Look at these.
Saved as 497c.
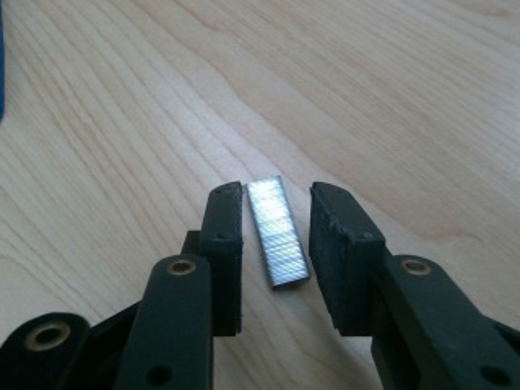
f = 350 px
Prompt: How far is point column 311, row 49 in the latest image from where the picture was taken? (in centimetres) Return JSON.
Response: {"estimate_cm": 15.4}

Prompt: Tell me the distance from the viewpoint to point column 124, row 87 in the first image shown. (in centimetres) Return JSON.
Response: {"estimate_cm": 15.1}

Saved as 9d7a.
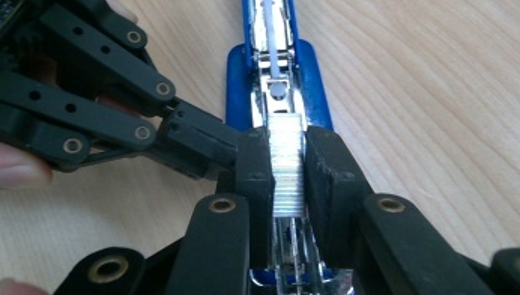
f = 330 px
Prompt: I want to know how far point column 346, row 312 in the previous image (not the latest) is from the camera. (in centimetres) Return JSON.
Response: {"estimate_cm": 7.7}

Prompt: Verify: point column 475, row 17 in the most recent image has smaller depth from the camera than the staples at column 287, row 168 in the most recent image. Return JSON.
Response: {"estimate": false}

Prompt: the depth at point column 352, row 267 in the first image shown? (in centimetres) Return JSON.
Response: {"estimate_cm": 7.4}

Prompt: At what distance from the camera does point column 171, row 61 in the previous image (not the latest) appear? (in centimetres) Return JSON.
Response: {"estimate_cm": 15.6}

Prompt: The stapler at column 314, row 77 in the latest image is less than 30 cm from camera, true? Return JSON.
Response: {"estimate": true}

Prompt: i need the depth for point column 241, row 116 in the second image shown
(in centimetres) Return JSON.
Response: {"estimate_cm": 16.0}

